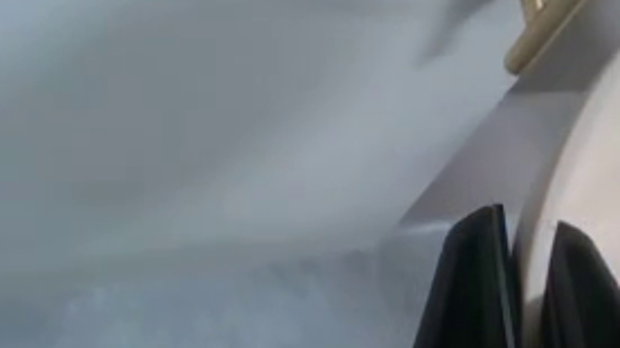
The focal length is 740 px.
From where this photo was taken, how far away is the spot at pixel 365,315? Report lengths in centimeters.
80.3 cm
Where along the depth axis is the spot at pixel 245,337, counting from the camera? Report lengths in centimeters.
78.1 cm
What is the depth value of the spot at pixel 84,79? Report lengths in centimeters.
32.7 cm
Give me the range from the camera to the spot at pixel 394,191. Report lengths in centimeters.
56.5 cm
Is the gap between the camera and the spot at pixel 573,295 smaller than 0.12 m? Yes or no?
yes
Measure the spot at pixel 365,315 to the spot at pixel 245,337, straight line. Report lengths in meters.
0.129 m
